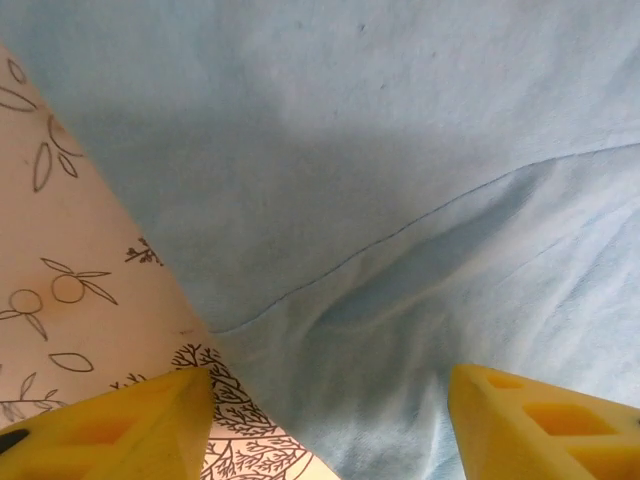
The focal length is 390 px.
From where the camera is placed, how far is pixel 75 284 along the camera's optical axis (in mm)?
85

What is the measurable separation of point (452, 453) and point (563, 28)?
11.5cm

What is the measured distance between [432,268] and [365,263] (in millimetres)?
18

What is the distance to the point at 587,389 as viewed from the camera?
11.5 cm

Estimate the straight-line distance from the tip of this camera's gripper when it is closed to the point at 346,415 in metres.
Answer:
0.016

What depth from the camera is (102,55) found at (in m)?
0.076

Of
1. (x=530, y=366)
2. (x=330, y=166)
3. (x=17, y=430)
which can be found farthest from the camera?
(x=530, y=366)

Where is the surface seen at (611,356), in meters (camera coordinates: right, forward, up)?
(0.085, 0.114, -0.034)

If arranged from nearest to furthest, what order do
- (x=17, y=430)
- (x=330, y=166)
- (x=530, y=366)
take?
(x=17, y=430) < (x=330, y=166) < (x=530, y=366)

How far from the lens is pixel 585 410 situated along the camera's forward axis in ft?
0.221

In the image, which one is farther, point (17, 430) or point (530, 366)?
point (530, 366)

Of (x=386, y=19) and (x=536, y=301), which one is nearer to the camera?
(x=386, y=19)

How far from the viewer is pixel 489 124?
0.092 m

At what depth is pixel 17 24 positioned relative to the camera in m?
0.073

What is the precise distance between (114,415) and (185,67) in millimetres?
69

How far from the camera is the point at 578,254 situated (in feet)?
0.341

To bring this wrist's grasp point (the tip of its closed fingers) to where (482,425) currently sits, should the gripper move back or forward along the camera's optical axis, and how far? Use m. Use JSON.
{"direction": "back", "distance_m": 0.019}

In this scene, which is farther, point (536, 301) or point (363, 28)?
point (536, 301)

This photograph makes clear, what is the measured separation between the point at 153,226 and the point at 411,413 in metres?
0.082

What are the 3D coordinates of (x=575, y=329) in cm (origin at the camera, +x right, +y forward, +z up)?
(7.2, 11.0, -2.5)

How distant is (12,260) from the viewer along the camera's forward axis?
8.2 centimetres

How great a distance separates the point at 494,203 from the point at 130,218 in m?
0.085

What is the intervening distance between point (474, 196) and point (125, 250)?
0.270ft

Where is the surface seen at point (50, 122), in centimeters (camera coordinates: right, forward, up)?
(-5.5, 7.7, 2.4)

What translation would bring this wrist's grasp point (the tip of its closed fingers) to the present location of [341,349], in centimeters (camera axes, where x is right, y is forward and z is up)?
(0.3, 0.5, 0.7)

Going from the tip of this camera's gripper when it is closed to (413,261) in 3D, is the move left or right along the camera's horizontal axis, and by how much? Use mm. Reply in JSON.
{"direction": "right", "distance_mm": 21}

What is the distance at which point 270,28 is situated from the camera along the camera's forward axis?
0.080 m
